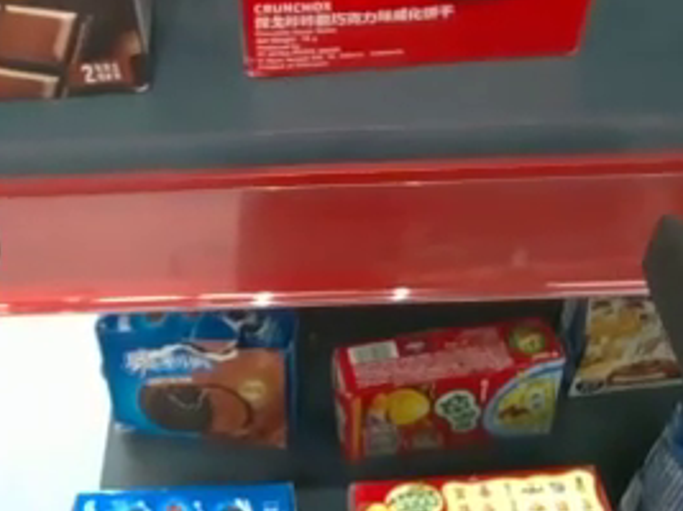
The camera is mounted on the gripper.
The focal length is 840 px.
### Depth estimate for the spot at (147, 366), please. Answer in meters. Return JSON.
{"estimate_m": 0.547}

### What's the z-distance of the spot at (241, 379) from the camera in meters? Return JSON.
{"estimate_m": 0.546}

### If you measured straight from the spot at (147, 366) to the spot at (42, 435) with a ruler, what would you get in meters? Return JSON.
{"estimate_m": 0.609}

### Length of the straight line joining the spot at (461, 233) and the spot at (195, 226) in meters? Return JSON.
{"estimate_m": 0.072}

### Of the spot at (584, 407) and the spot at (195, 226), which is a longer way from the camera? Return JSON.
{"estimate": "spot at (584, 407)"}

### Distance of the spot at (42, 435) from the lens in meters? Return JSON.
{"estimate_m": 1.069}

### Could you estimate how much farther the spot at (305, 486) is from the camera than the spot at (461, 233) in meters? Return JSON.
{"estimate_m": 0.331}

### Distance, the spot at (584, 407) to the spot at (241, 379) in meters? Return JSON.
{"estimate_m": 0.244}

